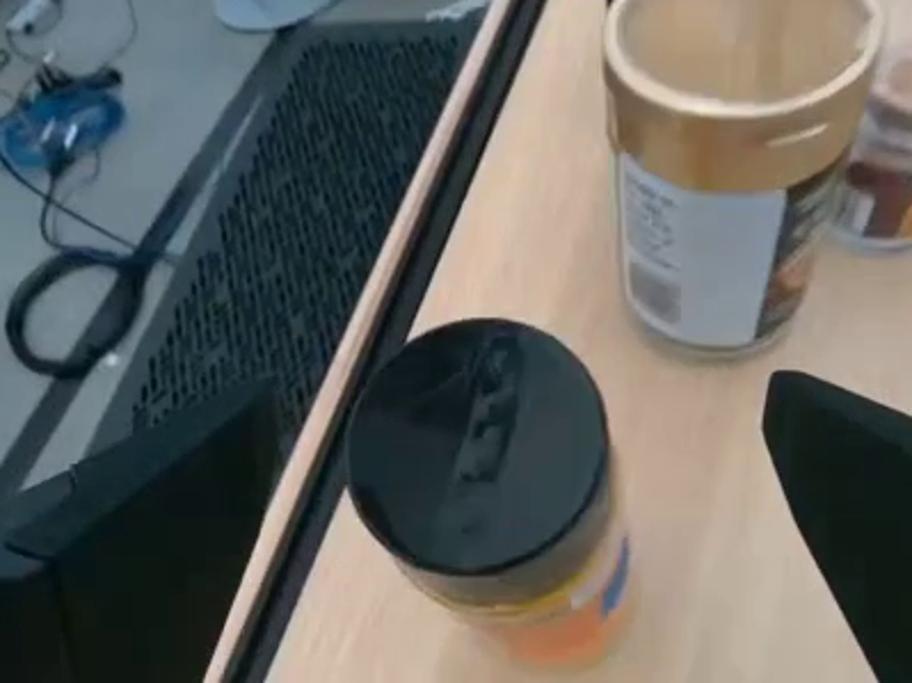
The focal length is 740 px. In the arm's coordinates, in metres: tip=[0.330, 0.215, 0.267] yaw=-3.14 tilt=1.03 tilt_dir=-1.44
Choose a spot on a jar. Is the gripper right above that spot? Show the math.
Jar: pixel (485, 483)
Spot straight below the gripper: (544, 434)
Error right in the image ≈ -0.009 m
Error up in the image ≈ -0.007 m
Image right, in the arm's axes = (cos(yaw), sin(yaw)) = (cos(-3.14), sin(-3.14)) = (-1.000, -0.002)
Image up, in the arm's axes = (-sin(yaw), cos(yaw)) = (0.002, -1.000)
Move = error right · image right + error up · image up = -0.009 · (-1.000, -0.002) + (-0.007) · (0.002, -1.000) = (0.009, 0.007) m
Target = tip + move = (0.330, 0.215) + (0.009, 0.007) = (0.339, 0.222) m
Length of the move = √(0.009² + 0.007²) = 0.011 m
Lined up (within 0.02 m)? 0.011 < 0.02, so yes
